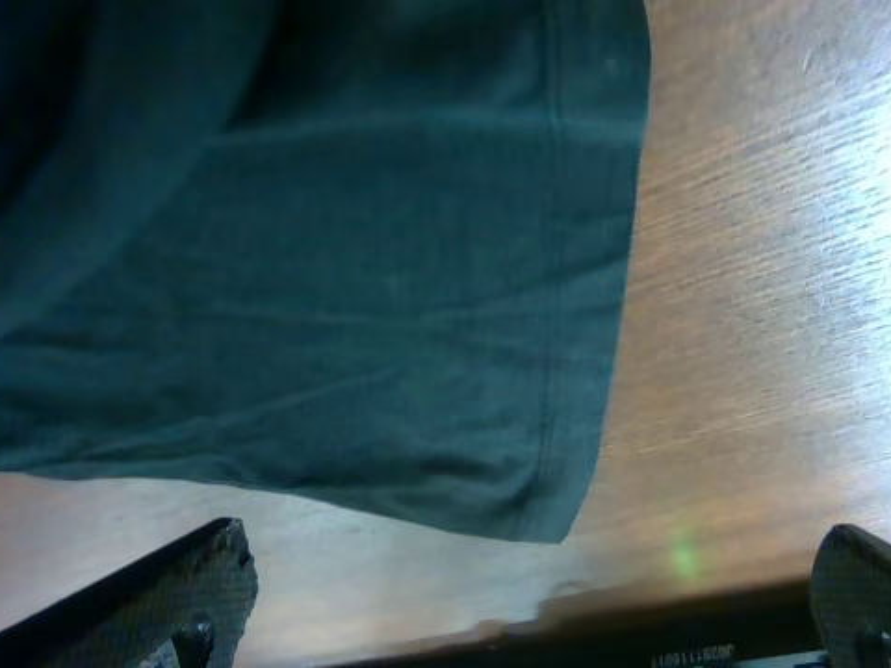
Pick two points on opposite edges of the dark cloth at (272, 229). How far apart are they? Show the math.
Real size ≈ 20.1 cm
Endpoints: (15, 196), (624, 276)
Size in the image = sqrt((624 - 15)^2 + (276 - 196)^2) = 614 px
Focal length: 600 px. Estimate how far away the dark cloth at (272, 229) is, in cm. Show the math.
Distance = focal length * real size / size in the image = 600 * 20.1 / 614 = 19.6 cm
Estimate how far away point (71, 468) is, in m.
0.287
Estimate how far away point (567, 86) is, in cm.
15.8
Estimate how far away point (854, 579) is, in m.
0.084
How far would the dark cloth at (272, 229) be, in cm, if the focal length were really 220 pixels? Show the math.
Distance = focal length * real size / size in the image = 220 * 20.1 / 614 = 7.2 cm
